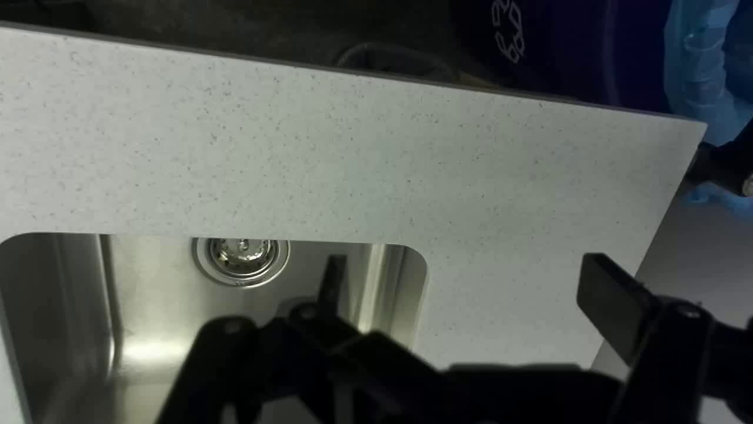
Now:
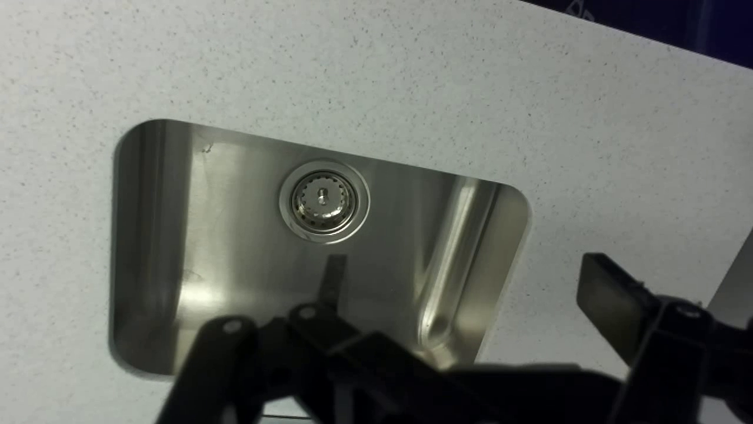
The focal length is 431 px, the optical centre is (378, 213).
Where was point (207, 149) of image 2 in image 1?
hidden
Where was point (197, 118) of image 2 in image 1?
[65, 228]
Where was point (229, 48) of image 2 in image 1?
[82, 160]
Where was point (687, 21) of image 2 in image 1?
[596, 28]
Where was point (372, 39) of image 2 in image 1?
[231, 134]
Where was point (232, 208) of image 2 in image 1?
[150, 266]
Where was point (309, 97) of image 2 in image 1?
[177, 194]
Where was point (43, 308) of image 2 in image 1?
out of view
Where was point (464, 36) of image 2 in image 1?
[327, 119]
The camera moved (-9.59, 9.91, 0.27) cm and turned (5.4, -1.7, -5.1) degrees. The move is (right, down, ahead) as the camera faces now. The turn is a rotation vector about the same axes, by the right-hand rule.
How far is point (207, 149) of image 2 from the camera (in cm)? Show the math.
In image 1: hidden, so can't triangulate
Depth by eye ≈ 50.9 cm
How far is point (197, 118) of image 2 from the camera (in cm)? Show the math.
In image 1: (65, 228)
Lens distortion: small
Without the rotation = (65, 228) rotated by (-5.4, 1.7, 5.1) degrees = (81, 241)
Shift in y = 241 - 118 = 123 px
Pixels from centre = 241 - 213 = 28 px
Depth = (focal length * move down - pixels from centre * move ahead) / shift = (431 * 9.91 - 28 * 0.27) / 123 = (4271.21 - 7.56) / 123 = 4263.65 / 123 = 34.7 cm
